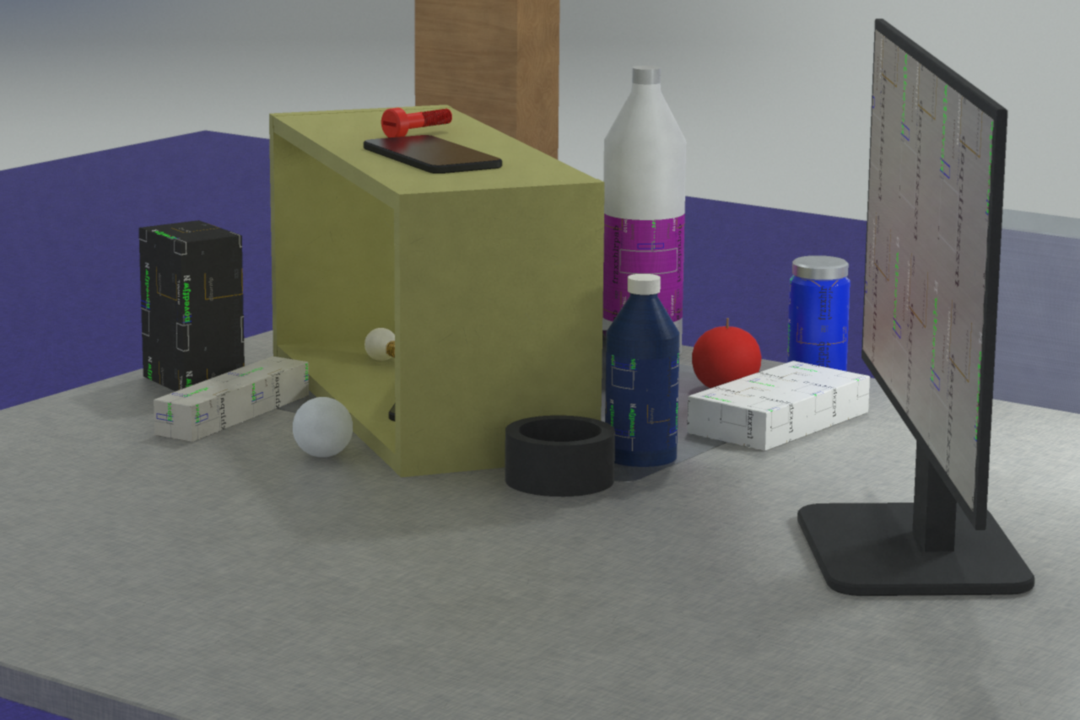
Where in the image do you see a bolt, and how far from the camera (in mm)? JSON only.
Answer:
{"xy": [404, 122], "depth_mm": 2659}

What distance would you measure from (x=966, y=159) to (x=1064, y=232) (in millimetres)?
3595

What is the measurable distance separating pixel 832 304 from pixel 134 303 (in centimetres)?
404.0

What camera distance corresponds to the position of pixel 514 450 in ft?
7.914

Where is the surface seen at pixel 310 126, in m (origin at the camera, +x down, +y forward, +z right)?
(-0.239, 2.736, -0.235)

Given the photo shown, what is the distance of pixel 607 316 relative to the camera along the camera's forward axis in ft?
9.459

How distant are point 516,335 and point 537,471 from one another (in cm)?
13.8

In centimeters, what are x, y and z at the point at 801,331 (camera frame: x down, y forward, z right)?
(-2.9, 275.9, 27.1)

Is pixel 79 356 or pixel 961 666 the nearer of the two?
pixel 961 666

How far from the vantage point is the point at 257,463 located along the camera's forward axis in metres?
2.496

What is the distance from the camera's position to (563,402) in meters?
2.492

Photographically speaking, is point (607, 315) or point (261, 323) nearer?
point (607, 315)

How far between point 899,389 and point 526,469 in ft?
1.142

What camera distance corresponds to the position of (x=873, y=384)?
9.149 ft

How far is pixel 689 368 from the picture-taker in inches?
111.94

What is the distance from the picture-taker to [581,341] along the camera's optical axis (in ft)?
8.146

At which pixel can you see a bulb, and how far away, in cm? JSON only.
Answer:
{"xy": [380, 344], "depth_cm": 277.8}

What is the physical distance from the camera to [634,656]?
201.6cm

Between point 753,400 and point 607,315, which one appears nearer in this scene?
point 753,400
